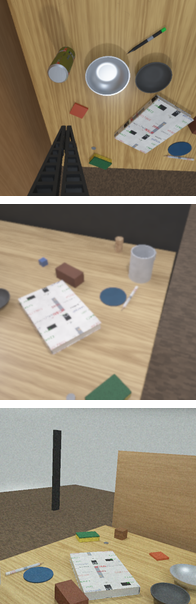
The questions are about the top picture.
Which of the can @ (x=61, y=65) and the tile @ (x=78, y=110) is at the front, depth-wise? can
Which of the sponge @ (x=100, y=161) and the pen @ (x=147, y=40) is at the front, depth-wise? pen
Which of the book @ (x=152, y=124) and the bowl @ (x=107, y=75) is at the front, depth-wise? bowl
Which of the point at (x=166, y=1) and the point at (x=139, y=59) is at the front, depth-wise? point at (x=166, y=1)
